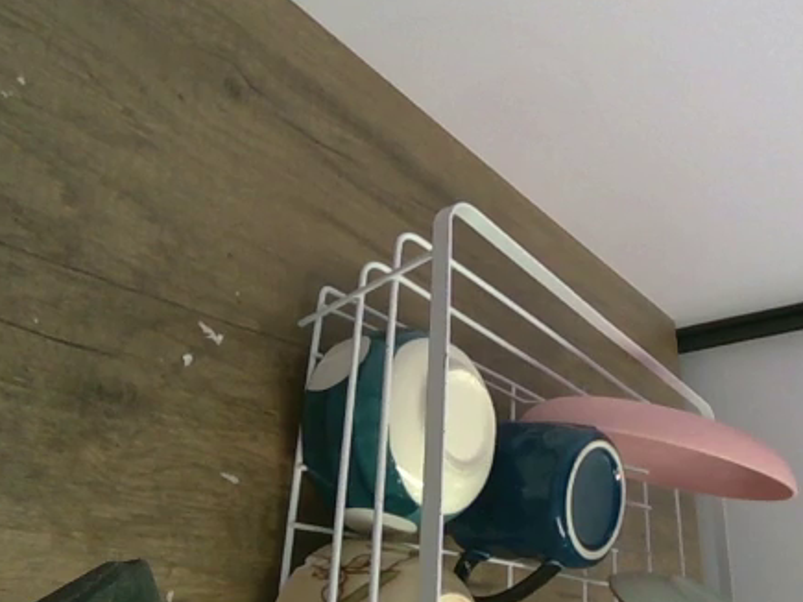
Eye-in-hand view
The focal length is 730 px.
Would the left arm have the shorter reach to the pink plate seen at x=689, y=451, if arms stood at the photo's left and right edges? no
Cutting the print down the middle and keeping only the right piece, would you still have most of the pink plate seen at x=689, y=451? yes
